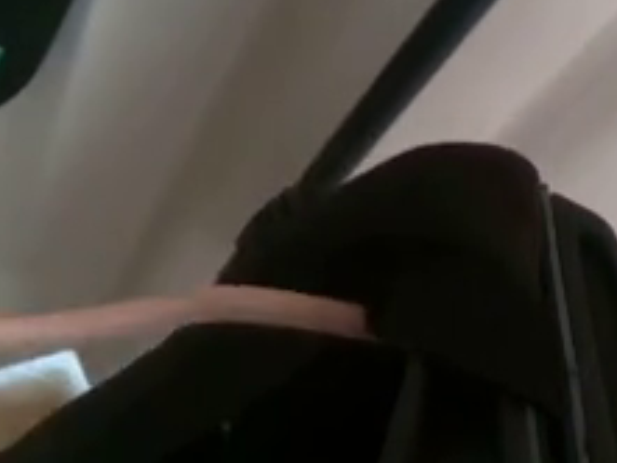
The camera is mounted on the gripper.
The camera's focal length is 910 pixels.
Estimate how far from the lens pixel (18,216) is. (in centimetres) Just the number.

98.3

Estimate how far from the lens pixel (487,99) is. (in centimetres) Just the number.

66.1

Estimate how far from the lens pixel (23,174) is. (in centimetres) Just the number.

91.5

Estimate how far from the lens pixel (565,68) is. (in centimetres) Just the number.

61.5

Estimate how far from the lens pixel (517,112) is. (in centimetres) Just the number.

66.0

